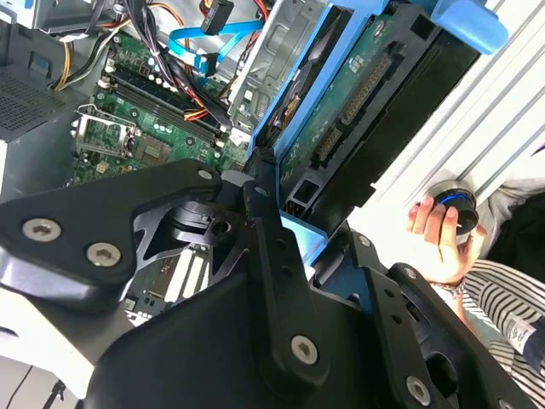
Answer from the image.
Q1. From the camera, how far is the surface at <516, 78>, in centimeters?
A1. Its depth is about 40.3 cm.

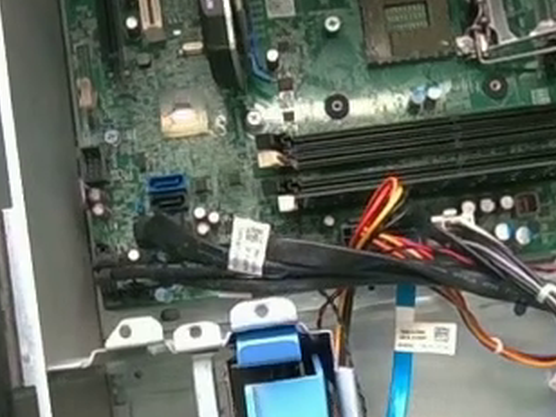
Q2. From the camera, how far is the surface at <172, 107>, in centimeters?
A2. Its depth is about 34.2 cm.

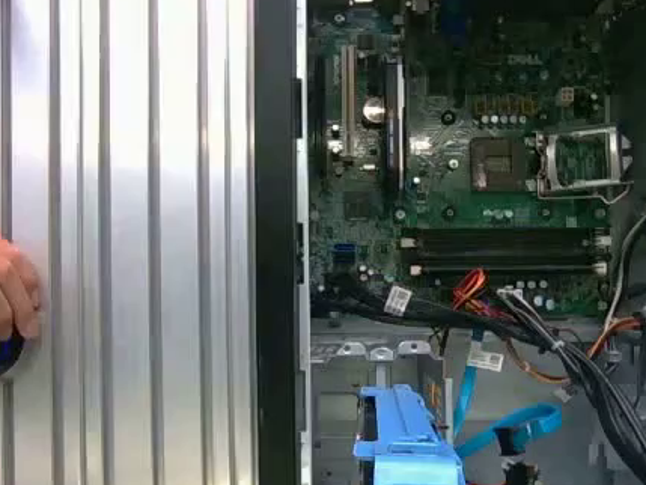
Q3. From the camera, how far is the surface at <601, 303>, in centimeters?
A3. Its depth is about 44.8 cm.

